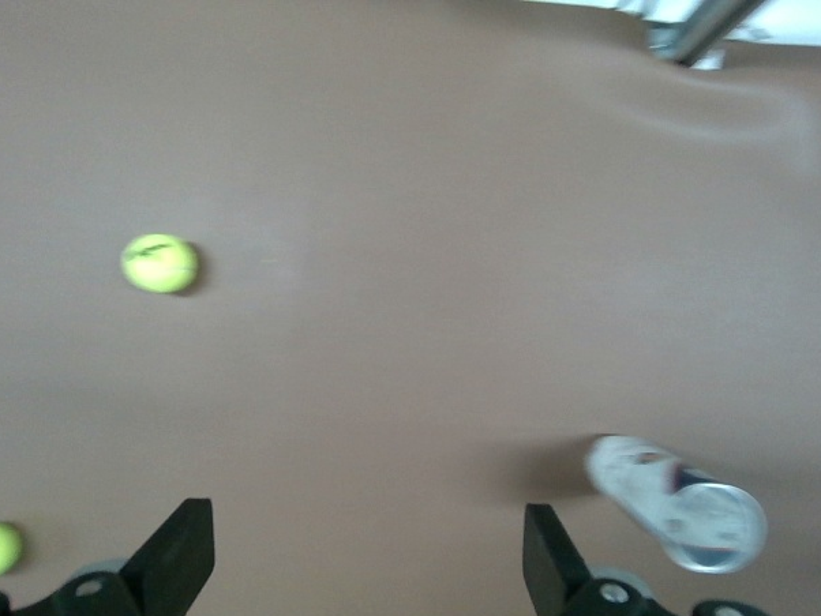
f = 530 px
Is it a move to the right to line the TCP up with the can seen at <708, 524>? Return a boolean. Answer: true
if the hand moves 40 centimeters straight ahead, does it still fall short of the can seen at <708, 524>
Return a boolean. Answer: false
